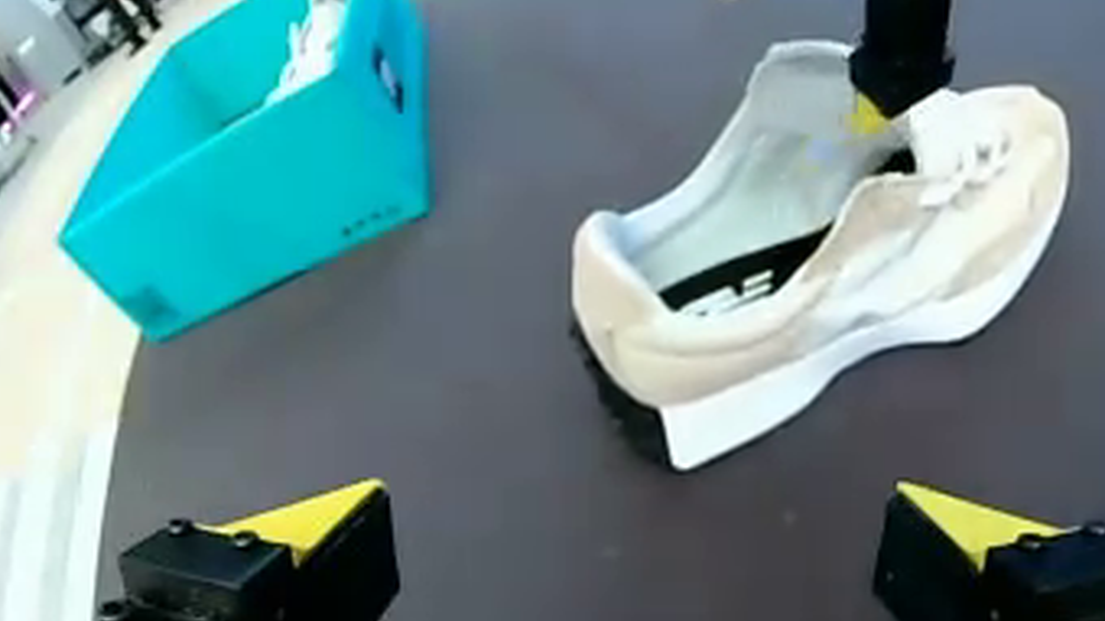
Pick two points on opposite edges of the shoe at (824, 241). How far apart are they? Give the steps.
Actual span ≈ 13.7 cm
Opposite edges: (751, 87), (879, 354)
Span in the image = √((879 − 751)² + (354 − 87)²) = 296 px
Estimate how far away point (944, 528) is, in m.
0.09
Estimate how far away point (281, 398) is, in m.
0.42
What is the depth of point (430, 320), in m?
0.43
